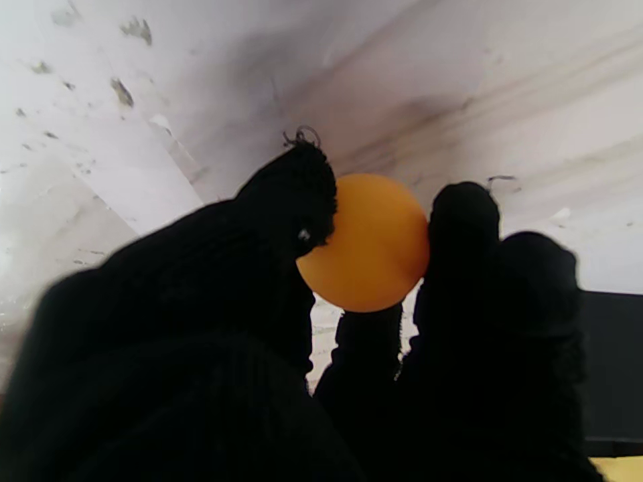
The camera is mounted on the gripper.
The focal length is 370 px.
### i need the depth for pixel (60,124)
Approximately 125 mm

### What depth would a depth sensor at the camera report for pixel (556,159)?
Approximately 125 mm

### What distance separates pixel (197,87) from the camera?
Approximately 110 mm

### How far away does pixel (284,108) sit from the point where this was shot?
Approximately 114 mm

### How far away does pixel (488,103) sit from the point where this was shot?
Approximately 108 mm

